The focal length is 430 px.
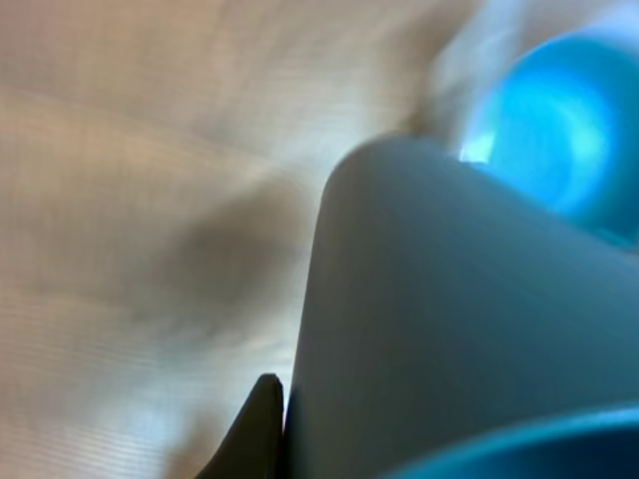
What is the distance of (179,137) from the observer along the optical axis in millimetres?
385

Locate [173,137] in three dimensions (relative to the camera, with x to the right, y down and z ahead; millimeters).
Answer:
(-133, -92, 385)

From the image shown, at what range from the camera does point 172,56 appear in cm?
38.1

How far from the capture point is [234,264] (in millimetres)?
400

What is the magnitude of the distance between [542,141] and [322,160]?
19.9 centimetres

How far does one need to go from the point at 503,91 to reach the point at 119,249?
0.371 meters

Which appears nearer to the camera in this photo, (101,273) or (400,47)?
(101,273)

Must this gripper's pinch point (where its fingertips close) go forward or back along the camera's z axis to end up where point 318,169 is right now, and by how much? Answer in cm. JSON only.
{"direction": "forward", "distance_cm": 31.2}

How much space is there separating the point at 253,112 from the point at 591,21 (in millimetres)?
276

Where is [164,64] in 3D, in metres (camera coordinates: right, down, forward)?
(-0.140, -0.157, 0.380)

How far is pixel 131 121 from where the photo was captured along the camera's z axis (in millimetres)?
378

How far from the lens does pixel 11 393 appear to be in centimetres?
37.5

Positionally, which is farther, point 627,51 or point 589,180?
point 589,180

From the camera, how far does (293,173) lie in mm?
403

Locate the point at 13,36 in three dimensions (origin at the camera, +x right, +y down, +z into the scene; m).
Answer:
(-0.267, -0.178, 0.359)

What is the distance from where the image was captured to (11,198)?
14.41 inches

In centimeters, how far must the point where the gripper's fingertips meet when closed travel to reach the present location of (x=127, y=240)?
33.6

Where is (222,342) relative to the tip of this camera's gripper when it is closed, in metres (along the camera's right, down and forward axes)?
(-0.084, 0.063, 0.307)

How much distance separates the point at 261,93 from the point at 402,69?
5.33 inches

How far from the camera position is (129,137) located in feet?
1.243

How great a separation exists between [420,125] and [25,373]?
43.3cm

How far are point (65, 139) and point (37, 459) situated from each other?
0.975 feet

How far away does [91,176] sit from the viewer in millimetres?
376

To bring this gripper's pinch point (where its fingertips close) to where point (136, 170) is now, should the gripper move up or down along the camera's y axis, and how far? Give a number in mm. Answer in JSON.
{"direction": "up", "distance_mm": 96}
